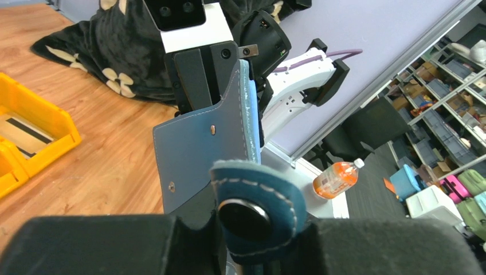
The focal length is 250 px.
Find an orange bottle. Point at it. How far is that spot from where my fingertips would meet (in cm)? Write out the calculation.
Where the fingertips would meet: pixel (246, 170), depth ≈ 14.9 cm
Orange bottle: pixel (336, 180), depth ≈ 89.2 cm
Forward = object depth − fingertip depth = 89.2 − 14.9 = 74.3 cm
Right of the fingertips ≈ 32.3 cm
Down from the fingertips ≈ 12.6 cm
Straight-line distance = √(forward² + right² + down²) = √(74.3² + 32.3² + 12.6²) = 82.0 cm
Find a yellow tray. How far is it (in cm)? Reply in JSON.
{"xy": [39, 134], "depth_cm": 50.2}
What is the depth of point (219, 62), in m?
0.19
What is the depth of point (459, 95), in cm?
431.2
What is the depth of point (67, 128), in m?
0.50
